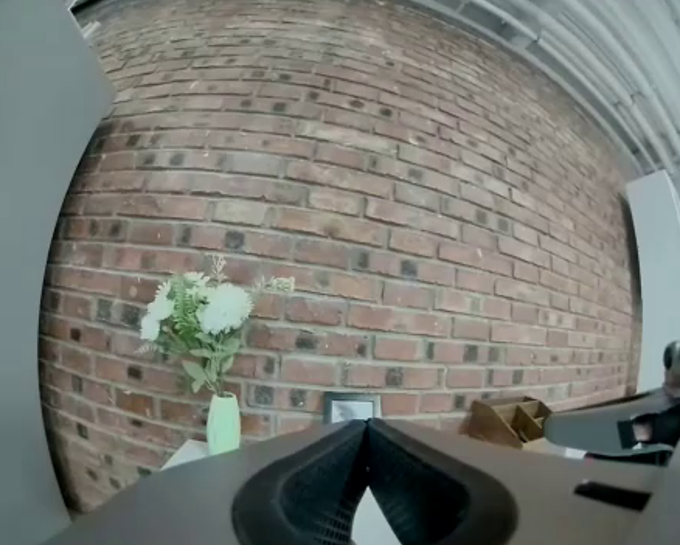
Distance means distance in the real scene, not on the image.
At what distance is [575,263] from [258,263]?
972mm

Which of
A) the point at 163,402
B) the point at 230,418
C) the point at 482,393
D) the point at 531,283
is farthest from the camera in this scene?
the point at 531,283

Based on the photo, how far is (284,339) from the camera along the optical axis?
0.43m

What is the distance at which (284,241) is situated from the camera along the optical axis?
46.1 centimetres

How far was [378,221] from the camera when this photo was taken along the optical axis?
1.637 ft

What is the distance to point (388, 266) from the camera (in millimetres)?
481

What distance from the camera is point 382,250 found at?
0.49 metres

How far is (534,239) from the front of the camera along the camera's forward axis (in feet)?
1.85

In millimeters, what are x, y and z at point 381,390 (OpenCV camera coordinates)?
(81, 239, 430)

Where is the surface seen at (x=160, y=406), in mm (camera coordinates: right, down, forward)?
(-367, 249, 363)

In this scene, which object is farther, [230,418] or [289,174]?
[289,174]

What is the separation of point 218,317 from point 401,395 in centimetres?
37.7

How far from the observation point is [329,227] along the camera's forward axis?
478mm

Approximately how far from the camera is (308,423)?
0.40 m

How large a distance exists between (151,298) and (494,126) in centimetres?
104.2

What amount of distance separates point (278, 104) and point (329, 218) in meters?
0.33

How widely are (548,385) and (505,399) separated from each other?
20.8 centimetres

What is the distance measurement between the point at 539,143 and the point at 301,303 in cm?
101.5

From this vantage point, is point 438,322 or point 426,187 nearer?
point 438,322

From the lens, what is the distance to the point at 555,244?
58.0 centimetres

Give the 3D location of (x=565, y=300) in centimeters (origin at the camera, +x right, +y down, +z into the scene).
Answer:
(71.9, 6.3, 55.1)

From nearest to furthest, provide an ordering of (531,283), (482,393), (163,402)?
(163,402) < (482,393) < (531,283)
